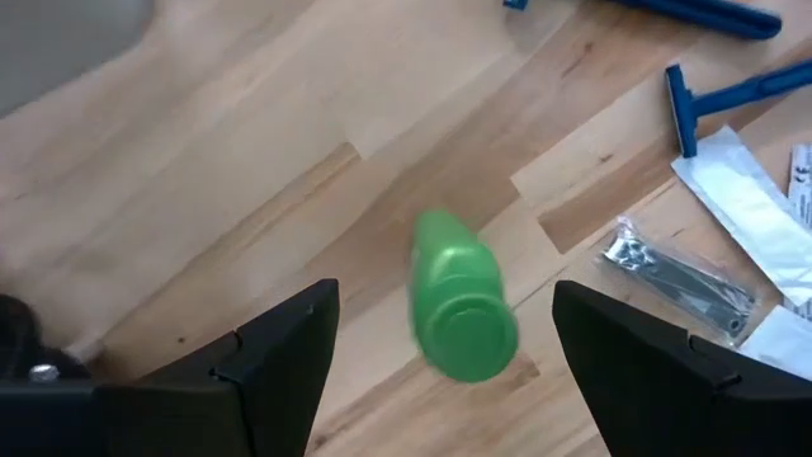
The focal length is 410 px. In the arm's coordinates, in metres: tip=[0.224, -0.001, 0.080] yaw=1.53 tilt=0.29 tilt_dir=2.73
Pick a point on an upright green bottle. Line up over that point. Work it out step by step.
Upright green bottle: at (461, 305)
Going straight down, the gripper lands at: (446, 303)
Offset right in the image: about 0.000 m
Offset up in the image: about 0.004 m
Image right, in the arm's axes = (cos(yaw), sin(yaw)) = (cos(1.53), sin(1.53)) = (0.041, 0.999)
Image up, in the arm's axes = (-sin(yaw), cos(yaw)) = (-0.999, 0.041)
Move = offset right * image right + offset up * image up = 0.000 * (0.041, 0.999) + 0.004 * (-0.999, 0.041) = (-0.004, 0.000) m
New position = tip + move = (0.224, -0.001) + (-0.004, 0.000) = (0.220, -0.001) m
Length of the move = sqrt((-0.004)^2 + 0.000^2) = 0.004 m
Lined up before moving (within 0.02 m)? 0.004 < 0.02, so yes
